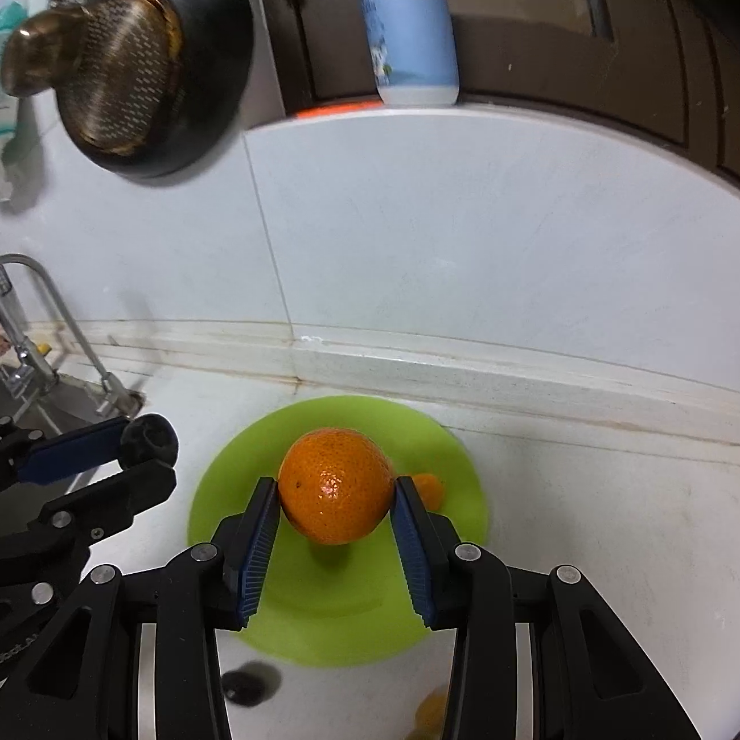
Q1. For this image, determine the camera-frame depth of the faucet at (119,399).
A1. Approx. 375 mm.

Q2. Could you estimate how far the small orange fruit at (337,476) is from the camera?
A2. Approx. 104 mm.

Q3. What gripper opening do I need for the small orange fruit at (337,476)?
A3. Approx. 37 mm.

